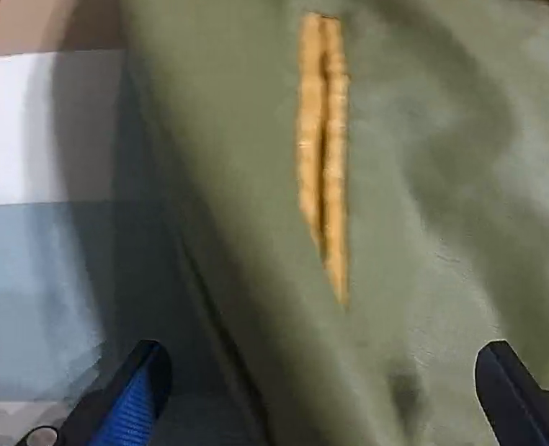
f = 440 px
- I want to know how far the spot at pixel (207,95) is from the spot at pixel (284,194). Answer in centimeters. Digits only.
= 3.2
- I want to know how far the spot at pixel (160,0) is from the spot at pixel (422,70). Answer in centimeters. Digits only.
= 9.6
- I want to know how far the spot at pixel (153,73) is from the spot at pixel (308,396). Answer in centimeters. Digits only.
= 8.8
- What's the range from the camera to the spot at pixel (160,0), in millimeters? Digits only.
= 117
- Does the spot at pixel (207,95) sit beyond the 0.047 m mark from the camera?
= Yes.
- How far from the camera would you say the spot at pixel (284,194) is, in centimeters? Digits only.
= 10.4
